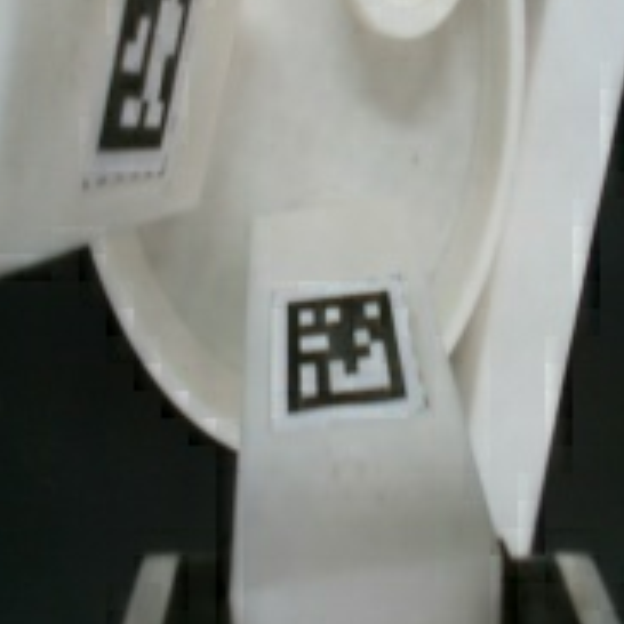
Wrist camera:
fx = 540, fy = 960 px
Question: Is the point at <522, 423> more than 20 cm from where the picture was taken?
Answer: no

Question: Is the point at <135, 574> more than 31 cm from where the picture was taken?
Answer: no

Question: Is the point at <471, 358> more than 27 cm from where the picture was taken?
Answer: no

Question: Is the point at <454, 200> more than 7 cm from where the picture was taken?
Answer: yes

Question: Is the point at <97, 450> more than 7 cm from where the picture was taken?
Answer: yes

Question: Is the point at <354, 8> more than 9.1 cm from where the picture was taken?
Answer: yes

